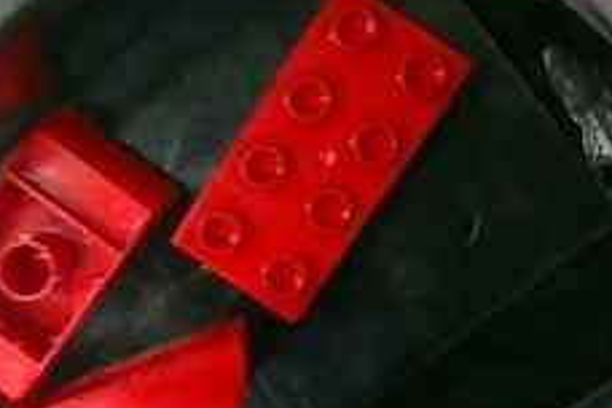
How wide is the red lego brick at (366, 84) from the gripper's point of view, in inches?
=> 1.2 inches
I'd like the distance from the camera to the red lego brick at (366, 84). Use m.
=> 0.213 meters
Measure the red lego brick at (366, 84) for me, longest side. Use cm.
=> 6.3 centimeters
